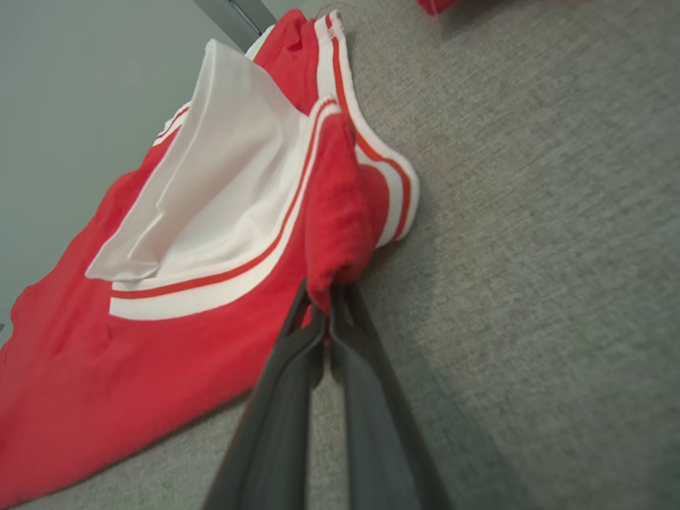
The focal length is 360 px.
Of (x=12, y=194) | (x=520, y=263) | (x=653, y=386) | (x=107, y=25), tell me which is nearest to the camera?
(x=653, y=386)

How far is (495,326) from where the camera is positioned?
86 mm

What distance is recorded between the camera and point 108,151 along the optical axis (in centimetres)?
58.2

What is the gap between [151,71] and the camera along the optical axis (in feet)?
1.697

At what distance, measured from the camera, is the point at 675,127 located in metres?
0.082

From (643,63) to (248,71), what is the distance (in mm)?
118

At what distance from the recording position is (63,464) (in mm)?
155

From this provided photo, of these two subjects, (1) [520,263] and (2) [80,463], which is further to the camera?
(2) [80,463]

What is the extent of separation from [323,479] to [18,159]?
72.9 cm

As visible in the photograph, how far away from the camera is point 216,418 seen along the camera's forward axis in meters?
0.123

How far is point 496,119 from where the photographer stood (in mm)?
108

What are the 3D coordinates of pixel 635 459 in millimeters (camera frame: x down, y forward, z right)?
(37, 66, 53)

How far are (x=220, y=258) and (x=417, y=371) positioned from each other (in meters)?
0.085

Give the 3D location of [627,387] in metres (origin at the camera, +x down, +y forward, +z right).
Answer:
(0.025, 0.070, 0.054)

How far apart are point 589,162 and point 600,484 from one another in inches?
2.71

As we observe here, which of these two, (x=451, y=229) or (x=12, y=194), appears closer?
(x=451, y=229)

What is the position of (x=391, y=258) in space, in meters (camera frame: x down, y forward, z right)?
(0.001, 0.108, 0.015)

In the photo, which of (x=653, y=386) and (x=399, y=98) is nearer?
(x=653, y=386)

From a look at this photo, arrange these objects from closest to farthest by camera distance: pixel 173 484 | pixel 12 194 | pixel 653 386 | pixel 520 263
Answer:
1. pixel 653 386
2. pixel 520 263
3. pixel 173 484
4. pixel 12 194

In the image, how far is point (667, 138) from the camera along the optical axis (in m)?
0.082

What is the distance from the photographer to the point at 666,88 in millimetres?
86

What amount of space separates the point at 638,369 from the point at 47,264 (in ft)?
3.041

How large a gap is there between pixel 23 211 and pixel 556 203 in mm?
825
